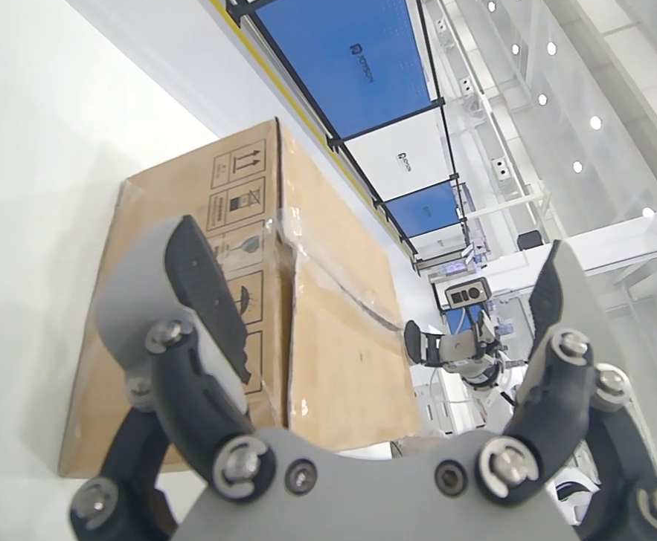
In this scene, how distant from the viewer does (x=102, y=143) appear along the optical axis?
0.327 metres

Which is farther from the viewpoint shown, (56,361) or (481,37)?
(481,37)

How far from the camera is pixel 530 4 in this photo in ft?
18.894

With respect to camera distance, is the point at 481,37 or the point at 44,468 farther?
the point at 481,37

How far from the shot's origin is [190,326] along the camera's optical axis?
84 millimetres

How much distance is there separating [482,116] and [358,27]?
541.0 centimetres

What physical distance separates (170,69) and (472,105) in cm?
665.7

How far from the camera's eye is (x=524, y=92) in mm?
6624

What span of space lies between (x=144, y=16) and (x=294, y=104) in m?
1.473

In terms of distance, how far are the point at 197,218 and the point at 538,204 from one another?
7.571 m

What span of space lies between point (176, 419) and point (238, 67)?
2.358m

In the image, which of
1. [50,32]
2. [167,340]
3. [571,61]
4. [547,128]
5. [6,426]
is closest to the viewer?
[167,340]

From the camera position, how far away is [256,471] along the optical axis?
6.5 cm

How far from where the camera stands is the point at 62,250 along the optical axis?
281 mm

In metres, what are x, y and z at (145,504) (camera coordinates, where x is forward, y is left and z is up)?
(0.080, 0.037, -0.048)

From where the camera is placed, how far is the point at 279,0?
204.8 cm

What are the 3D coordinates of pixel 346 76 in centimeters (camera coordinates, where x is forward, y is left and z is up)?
(265.2, -13.0, 153.5)

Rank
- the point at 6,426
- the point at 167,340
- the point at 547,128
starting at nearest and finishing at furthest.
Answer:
1. the point at 167,340
2. the point at 6,426
3. the point at 547,128

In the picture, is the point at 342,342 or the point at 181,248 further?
the point at 342,342

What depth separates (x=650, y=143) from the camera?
464.5cm

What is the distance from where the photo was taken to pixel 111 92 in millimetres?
346

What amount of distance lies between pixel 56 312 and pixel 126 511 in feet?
0.804

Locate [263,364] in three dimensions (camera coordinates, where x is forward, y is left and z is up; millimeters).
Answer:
(206, 35, -51)
